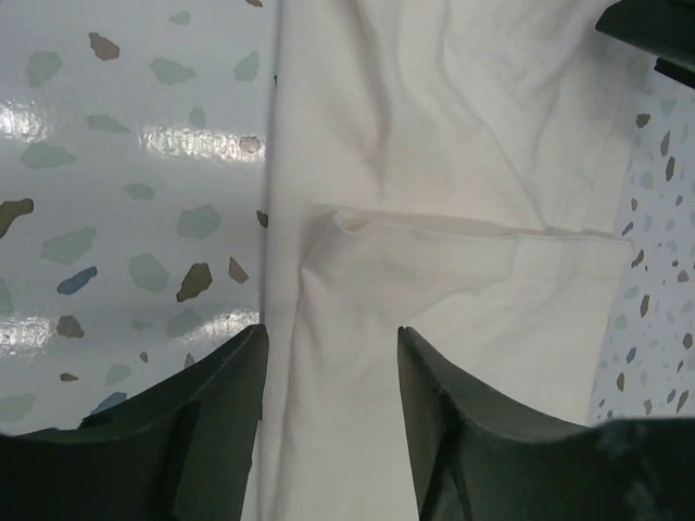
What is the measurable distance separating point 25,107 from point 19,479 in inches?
6.54

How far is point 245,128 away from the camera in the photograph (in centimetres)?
19.3

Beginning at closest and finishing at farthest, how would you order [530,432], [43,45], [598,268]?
[530,432] < [43,45] < [598,268]

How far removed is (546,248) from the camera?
0.297 m

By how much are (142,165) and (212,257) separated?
0.160 feet

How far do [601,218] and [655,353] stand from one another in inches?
6.59

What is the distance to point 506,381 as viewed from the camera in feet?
0.996

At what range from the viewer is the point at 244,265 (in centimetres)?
20.4

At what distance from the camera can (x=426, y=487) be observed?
9.1 cm

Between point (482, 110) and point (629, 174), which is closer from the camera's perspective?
point (482, 110)

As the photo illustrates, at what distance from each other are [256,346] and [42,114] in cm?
12.4

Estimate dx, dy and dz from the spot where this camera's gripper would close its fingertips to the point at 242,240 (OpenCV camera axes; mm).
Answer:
(-45, -36, 53)

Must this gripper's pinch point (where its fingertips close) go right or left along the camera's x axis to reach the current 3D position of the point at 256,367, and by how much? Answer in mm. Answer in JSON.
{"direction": "left", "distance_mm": 21}

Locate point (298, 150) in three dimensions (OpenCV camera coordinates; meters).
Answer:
(-0.028, -0.055, 0.206)

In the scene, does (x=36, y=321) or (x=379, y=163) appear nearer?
(x=36, y=321)

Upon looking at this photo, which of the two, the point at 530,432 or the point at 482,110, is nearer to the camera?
the point at 530,432

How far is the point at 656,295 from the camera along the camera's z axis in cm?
37.9

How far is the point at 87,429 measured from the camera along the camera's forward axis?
0.066 meters

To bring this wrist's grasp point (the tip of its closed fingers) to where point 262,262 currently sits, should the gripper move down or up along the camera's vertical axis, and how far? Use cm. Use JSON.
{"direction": "up", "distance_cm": 2.5}

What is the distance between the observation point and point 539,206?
0.949ft

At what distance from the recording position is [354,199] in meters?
0.224

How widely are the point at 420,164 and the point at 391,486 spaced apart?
0.664 ft

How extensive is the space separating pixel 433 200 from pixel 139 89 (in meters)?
0.158

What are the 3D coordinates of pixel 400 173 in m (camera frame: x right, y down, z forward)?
(0.025, -0.050, 0.235)

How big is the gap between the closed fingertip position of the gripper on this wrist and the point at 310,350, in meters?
0.084

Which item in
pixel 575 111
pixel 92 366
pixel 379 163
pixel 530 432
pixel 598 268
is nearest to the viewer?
pixel 530 432

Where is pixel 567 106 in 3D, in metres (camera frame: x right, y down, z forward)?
(0.145, -0.107, 0.286)
